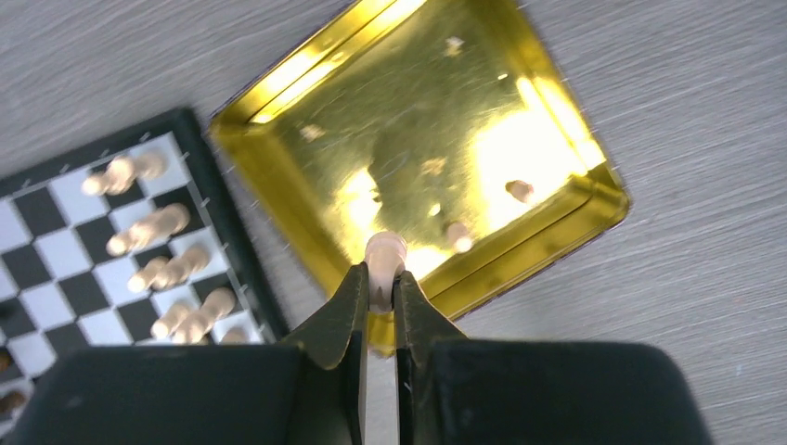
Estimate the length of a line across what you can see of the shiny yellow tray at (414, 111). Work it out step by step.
Real span ≈ 17.0 cm
Edge pixels: (287, 237), (556, 68)
Apparent span = sqrt((556 - 287)^2 + (237 - 68)^2) = 318 px
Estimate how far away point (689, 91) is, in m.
0.240
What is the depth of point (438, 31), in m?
0.238
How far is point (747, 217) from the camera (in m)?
0.255
